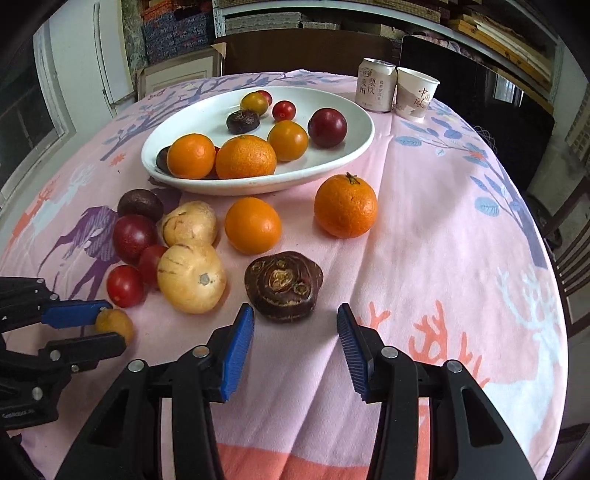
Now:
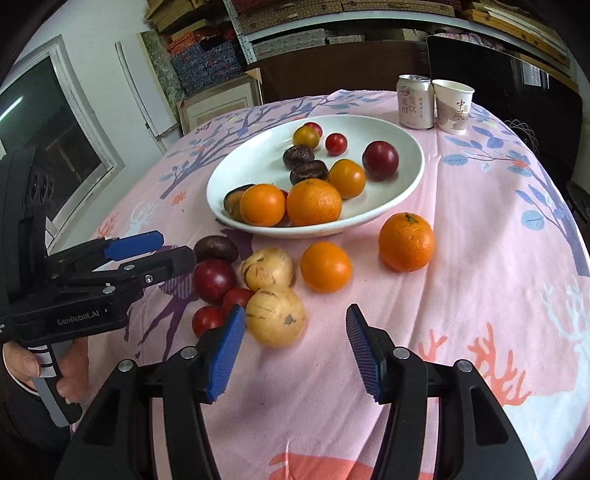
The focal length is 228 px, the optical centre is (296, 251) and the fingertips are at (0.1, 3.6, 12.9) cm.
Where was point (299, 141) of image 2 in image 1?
[247, 106]
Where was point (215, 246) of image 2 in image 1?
[139, 200]
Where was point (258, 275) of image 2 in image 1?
[176, 229]
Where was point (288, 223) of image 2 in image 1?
[215, 176]
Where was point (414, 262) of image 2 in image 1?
[353, 226]
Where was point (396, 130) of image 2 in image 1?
[349, 104]
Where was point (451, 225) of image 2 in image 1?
[398, 197]
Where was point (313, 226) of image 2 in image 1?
[240, 179]
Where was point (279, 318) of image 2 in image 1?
[192, 275]
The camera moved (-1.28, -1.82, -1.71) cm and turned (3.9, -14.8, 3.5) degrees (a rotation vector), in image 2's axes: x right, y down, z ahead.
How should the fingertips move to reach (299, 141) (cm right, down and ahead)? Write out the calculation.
Same point in image 1: (247, 106)
Lens distortion: too large to triangulate
Depth by eye ≈ 28.3 cm
Right of the camera ≈ 0.4 cm
Down from the camera ≈ -15.0 cm
Offset = (right, down, depth) − fingertips = (0.4, -15.0, 28.3) − (0.1, 3.6, 12.9) = (0.3, -18.6, 15.4) cm
If I closed now, would that point be between the fingertips? no
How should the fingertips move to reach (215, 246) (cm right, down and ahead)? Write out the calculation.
Same point in image 1: (139, 200)
Lens distortion: too large to triangulate
Depth by eye ≈ 18.7 cm
Right of the camera ≈ -7.0 cm
Down from the camera ≈ -0.4 cm
Offset = (right, down, depth) − fingertips = (-7.0, -0.4, 18.7) − (0.1, 3.6, 12.9) = (-7.1, -4.0, 5.8) cm
If I closed now, would that point be between the fingertips? no
